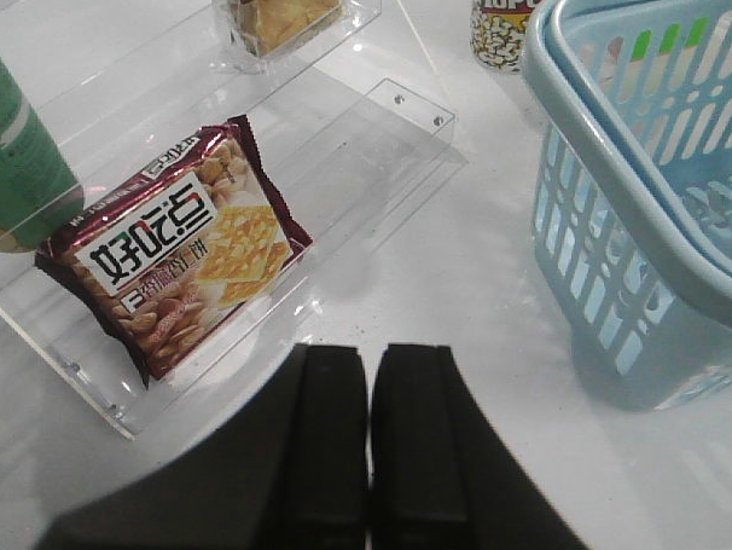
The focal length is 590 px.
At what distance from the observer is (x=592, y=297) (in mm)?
372

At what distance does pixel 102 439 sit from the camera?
395mm

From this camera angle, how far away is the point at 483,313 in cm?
43.0

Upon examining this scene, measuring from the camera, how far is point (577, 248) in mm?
367

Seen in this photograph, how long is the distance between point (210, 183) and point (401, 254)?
163 millimetres

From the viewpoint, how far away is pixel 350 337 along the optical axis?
0.424 m

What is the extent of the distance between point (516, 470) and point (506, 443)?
0.318 meters

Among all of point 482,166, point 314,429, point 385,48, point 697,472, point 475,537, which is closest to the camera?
point 475,537

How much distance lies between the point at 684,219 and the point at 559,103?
0.281 feet

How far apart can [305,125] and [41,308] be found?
0.868 feet

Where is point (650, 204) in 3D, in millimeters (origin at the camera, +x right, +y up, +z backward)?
(117, 29, -243)

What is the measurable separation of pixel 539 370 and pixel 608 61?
20.4 cm

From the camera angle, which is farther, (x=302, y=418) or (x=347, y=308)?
(x=347, y=308)

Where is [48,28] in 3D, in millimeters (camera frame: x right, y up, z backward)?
(-343, 267, -641)

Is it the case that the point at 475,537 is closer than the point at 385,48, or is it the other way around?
the point at 475,537

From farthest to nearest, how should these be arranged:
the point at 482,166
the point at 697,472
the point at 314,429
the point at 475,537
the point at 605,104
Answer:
the point at 482,166, the point at 697,472, the point at 605,104, the point at 314,429, the point at 475,537

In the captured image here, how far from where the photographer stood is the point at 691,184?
47.3cm

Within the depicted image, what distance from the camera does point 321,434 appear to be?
8.9cm

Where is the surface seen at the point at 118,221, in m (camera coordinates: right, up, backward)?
(-0.137, 0.030, -0.331)

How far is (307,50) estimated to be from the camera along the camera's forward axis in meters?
0.432

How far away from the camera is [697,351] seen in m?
0.290

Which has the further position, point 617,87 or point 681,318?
point 617,87

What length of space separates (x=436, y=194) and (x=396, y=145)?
0.214 ft
